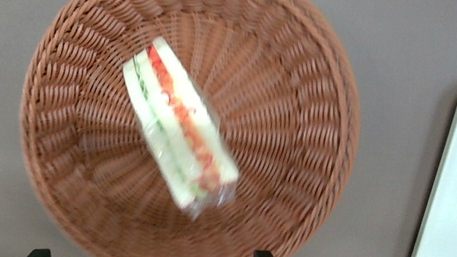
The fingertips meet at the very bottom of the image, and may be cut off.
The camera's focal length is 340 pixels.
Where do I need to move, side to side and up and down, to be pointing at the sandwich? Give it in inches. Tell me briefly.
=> The move is 0.4 inches right and 1.7 inches up.
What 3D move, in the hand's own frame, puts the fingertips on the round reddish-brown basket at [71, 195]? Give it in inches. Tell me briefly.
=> Go 3.6 inches left, 0.9 inches down and 6.5 inches forward.
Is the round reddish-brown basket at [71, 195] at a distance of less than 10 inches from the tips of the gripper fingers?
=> yes
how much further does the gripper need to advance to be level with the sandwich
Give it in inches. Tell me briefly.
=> 3.5 inches more.
